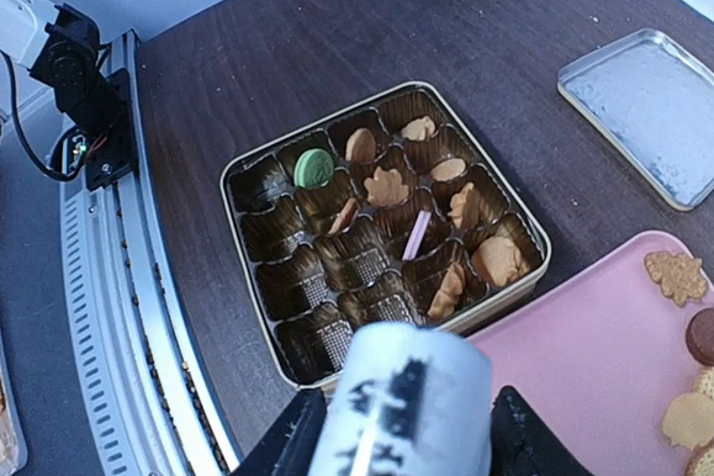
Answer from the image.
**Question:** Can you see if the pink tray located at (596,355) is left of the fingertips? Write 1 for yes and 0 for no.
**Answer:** 0

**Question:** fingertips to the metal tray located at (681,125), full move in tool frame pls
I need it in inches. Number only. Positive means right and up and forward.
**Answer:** (+11, +0, +11)

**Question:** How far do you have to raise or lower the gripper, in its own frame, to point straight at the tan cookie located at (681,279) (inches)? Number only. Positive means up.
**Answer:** -3

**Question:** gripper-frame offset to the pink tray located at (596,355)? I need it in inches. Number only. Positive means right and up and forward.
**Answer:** (+5, -5, +5)

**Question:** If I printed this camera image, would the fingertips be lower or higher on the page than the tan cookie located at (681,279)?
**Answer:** lower

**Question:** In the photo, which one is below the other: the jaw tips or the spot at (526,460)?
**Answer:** the spot at (526,460)

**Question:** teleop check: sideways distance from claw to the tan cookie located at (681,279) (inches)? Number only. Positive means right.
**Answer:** +8

